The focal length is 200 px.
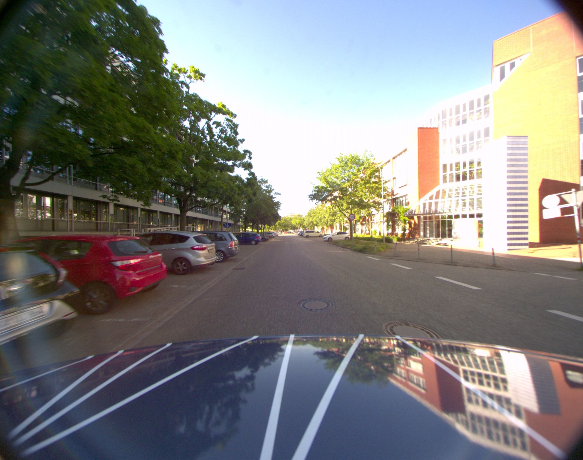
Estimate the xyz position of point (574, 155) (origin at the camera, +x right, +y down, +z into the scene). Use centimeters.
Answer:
(2239, -611, 1629)

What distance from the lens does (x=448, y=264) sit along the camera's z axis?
10535mm

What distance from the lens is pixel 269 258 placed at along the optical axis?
12907 mm

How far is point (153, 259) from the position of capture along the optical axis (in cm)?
503

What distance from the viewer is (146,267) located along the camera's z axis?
4.54m

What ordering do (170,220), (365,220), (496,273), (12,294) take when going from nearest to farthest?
(12,294)
(496,273)
(170,220)
(365,220)

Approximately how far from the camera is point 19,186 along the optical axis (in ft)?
22.4

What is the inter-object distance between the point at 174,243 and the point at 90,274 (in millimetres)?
3674

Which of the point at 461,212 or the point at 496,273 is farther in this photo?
the point at 461,212

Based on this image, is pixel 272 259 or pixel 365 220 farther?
pixel 365 220

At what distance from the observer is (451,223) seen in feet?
82.9

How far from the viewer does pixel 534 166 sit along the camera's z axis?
1770 centimetres

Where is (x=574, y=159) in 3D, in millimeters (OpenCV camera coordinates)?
(22419, -5778, 16312)

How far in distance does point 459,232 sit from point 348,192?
13235mm

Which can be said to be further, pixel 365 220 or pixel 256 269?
pixel 365 220

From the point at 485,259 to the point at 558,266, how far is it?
8.60ft

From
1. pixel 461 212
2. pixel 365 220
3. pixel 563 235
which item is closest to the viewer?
pixel 563 235

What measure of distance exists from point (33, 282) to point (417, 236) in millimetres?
31761

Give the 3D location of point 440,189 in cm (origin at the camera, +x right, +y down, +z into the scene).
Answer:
(1941, -568, 2690)

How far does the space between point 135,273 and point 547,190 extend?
28263mm

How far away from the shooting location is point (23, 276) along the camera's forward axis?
8.91 feet

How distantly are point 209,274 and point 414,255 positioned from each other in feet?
42.7

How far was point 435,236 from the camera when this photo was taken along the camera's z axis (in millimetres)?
26658
